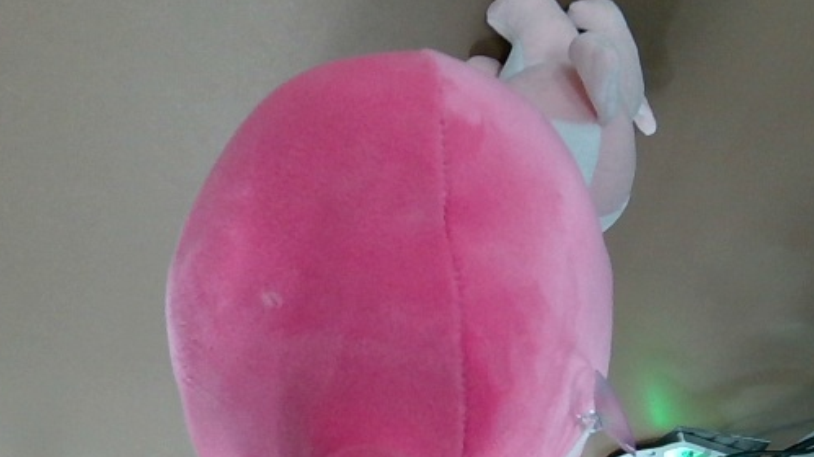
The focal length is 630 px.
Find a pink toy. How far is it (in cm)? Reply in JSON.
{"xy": [392, 273], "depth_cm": 15.6}
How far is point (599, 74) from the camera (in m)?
0.316
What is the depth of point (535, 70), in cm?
35.3
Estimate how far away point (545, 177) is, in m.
0.177
